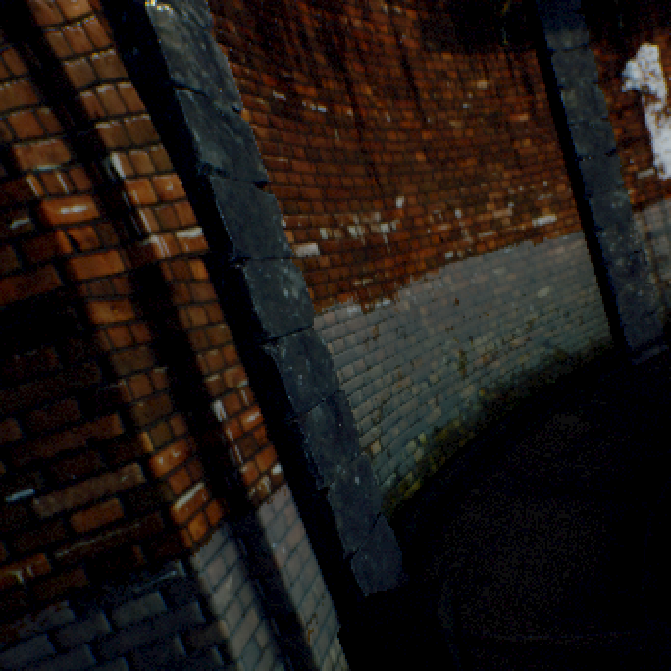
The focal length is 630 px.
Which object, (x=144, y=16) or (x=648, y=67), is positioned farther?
(x=648, y=67)

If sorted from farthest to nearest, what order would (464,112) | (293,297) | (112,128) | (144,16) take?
(464,112) → (293,297) → (144,16) → (112,128)

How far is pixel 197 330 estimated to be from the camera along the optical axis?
2.56m

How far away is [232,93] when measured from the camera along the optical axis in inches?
138

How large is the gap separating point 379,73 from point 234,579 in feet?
15.0

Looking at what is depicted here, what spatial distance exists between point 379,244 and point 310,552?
2828 millimetres

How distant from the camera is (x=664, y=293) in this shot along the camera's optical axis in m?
7.60

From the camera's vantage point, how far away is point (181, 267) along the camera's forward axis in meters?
2.62

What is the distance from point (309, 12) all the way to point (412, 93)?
1267mm

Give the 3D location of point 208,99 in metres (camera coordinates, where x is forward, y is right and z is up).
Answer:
(3.22, -0.57, 1.10)

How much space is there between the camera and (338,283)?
440 cm

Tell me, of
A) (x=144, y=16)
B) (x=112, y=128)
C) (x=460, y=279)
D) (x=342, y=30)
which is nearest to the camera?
(x=112, y=128)

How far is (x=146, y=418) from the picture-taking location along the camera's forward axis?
90.8 inches

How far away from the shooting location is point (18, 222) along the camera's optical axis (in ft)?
7.16

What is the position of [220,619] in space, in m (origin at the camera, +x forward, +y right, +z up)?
(2.28, -0.42, -1.06)

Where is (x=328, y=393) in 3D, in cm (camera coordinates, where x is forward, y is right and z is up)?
(341, -2, -33)

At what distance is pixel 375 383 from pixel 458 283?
1816 mm

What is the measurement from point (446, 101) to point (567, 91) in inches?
67.8

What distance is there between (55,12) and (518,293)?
5.03 m

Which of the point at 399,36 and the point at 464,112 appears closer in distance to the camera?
the point at 399,36

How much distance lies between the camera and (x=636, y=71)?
7655 millimetres

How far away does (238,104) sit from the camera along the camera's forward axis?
11.5 feet

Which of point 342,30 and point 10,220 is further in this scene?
point 342,30
